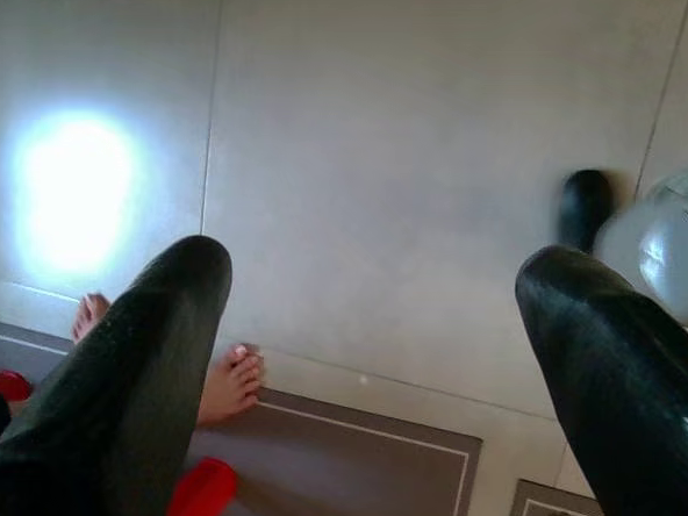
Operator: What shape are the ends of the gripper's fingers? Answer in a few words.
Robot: Rounded, blunt tips
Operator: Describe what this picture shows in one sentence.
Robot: Two dark gripper fingers reach over a pale tiled floor, with a person's bare feet by a brown mat, some red items at the lower left, and a blurry dark object and a pale shiny object at the right.
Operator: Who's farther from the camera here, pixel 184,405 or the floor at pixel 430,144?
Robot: The floor at pixel 430,144
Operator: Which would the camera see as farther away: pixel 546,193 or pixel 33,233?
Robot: Pixel 33,233
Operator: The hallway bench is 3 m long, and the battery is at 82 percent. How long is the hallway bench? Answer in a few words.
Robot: 3 m
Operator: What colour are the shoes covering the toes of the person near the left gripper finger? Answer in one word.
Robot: Barefoot
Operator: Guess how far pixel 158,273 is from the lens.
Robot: Roughly 81 mm
